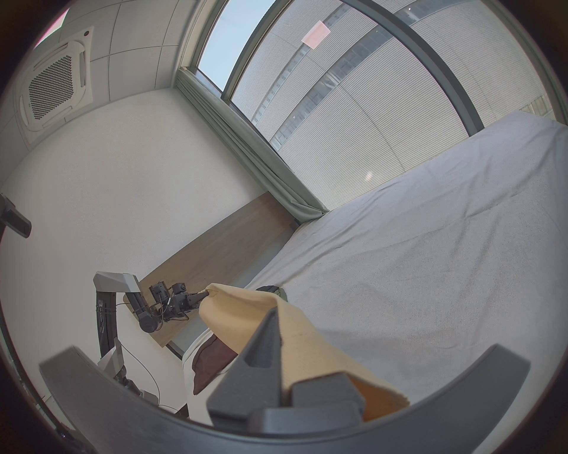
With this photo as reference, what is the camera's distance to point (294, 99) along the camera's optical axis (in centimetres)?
101.8

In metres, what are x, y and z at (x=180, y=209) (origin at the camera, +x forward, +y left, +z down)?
(1.031, 0.787, -0.135)

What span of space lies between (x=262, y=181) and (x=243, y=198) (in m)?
0.231

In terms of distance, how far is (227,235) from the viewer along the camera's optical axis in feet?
3.695

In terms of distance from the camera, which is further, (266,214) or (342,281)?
(266,214)

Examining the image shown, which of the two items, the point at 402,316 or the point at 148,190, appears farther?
the point at 148,190

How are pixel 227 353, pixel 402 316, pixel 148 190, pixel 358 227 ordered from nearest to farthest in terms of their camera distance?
pixel 402 316
pixel 227 353
pixel 358 227
pixel 148 190

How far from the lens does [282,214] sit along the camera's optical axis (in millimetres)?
1484

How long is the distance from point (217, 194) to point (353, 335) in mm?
1313

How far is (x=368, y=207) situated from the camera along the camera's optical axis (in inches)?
30.38

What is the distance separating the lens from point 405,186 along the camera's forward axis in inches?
24.72

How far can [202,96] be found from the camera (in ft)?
3.980

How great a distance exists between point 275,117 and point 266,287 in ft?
4.440

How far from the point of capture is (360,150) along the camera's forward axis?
0.988 metres

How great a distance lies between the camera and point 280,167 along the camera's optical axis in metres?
1.270

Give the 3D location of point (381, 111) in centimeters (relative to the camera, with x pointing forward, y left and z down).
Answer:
(76.5, -65.8, -77.8)

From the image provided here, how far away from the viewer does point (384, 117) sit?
2.535ft

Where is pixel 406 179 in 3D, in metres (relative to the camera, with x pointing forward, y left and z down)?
(0.677, -0.676, -0.262)

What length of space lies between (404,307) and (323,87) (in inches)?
52.90

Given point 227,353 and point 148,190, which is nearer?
point 227,353

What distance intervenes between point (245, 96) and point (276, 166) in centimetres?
82.4

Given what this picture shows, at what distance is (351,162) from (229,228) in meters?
1.077

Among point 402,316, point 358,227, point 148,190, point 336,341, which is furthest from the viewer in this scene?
point 148,190
